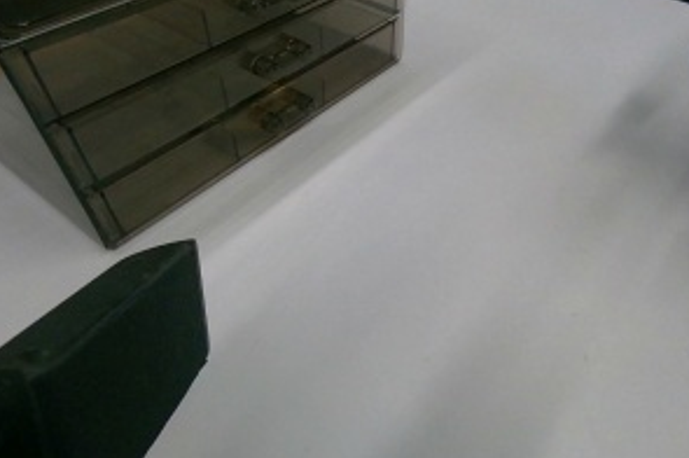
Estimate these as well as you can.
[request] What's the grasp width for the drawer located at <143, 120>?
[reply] About 2.9 cm.
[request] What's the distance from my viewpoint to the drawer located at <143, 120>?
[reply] I'd estimate 22.3 cm.
